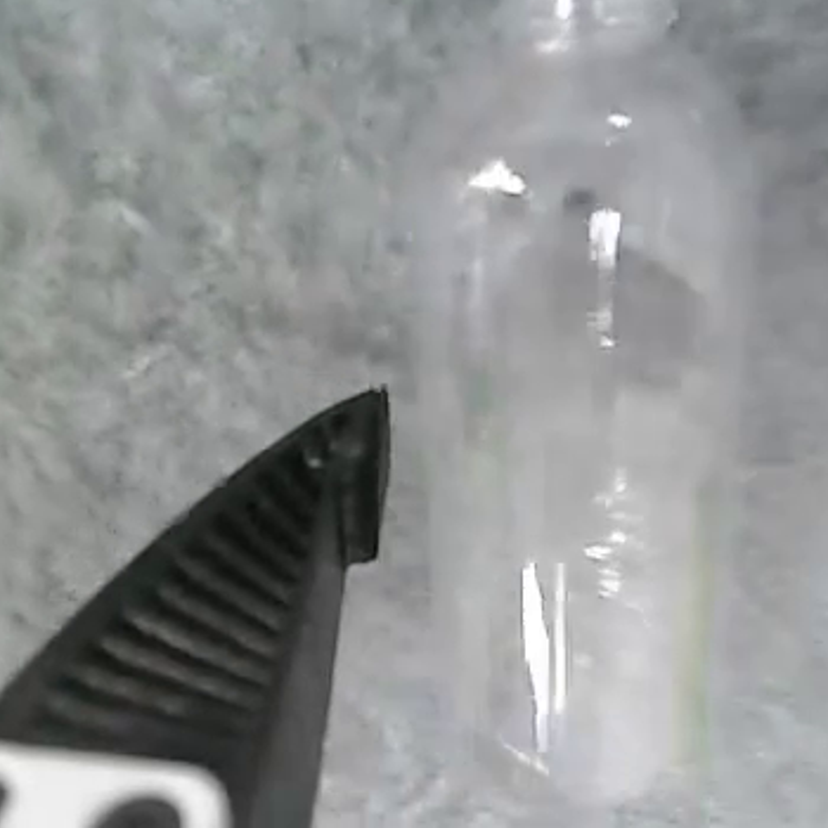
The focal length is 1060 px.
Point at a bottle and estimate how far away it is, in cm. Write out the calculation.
Location: (578, 195)
Edges: (415, 358), (744, 358)
Span in the image = 744 − 415 = 329 px
Physical span ≈ 5.0 cm
Depth = focal length × physical span / span in the image = 1060 × 5.0 / 329 = 16.1 cm
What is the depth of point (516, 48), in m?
0.141
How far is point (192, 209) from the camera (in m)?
0.150
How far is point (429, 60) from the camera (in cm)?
14.2
